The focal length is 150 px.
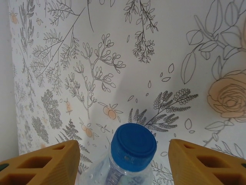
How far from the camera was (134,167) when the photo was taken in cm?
10.1

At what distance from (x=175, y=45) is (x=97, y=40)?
0.071 meters

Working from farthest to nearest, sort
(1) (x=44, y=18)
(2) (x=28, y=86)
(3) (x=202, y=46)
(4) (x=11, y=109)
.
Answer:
(4) (x=11, y=109) → (2) (x=28, y=86) → (1) (x=44, y=18) → (3) (x=202, y=46)

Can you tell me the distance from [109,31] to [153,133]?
94mm

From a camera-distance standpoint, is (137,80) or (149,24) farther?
(137,80)

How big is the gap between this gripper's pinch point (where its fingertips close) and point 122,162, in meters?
0.016

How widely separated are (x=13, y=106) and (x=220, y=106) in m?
0.475

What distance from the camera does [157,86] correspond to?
115 millimetres

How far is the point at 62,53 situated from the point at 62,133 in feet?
0.443

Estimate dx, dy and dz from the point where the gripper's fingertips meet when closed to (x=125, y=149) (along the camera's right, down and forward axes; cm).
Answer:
(0.1, 0.3, 0.6)

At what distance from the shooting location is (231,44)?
8.0 cm

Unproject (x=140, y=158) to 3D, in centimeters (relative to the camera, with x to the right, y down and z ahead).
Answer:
(1.1, 4.3, 9.7)

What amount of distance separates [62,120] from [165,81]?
0.582ft

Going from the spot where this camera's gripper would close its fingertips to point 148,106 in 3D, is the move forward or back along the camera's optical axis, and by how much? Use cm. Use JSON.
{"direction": "forward", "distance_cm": 3.2}

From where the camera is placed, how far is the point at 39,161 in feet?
0.236

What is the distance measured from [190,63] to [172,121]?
0.152ft

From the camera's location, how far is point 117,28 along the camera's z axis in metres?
0.119

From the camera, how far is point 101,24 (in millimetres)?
127

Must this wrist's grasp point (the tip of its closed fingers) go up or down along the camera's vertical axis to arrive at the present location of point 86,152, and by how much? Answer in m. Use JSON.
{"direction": "down", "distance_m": 0.051}

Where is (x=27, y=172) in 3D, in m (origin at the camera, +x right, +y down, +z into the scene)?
(-0.037, 0.031, 0.058)

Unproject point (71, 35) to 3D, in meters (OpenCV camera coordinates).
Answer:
(-0.053, -0.058, 0.154)

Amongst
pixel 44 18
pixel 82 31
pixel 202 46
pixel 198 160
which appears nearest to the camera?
pixel 198 160

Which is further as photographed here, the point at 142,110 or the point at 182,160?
the point at 142,110

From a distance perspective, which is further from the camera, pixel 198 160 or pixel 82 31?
pixel 82 31

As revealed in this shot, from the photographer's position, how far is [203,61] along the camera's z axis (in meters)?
0.091

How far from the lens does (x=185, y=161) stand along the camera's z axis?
7.1 centimetres

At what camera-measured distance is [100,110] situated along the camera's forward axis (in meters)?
0.165
